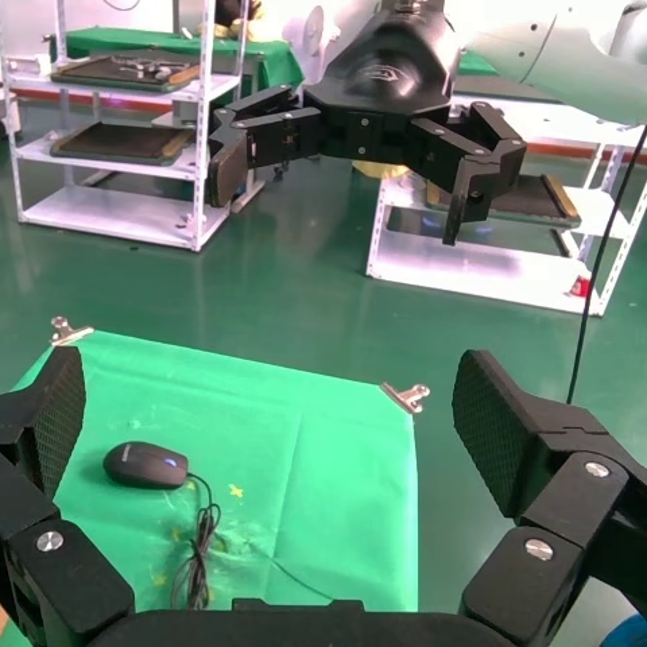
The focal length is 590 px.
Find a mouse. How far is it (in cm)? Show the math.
Pixel: (142, 465)
Edges: (104, 459), (187, 471)
Size in the image = √((187 - 104)² + (471 - 459)²) = 84 px
Actual size ≈ 11.3 cm
Distance from the camera = focal length × actual size / size in the image = 590 × 11.3 / 84 = 79.4 cm
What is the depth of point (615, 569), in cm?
10.3
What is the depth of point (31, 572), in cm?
8.1
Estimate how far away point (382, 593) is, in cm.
67.5
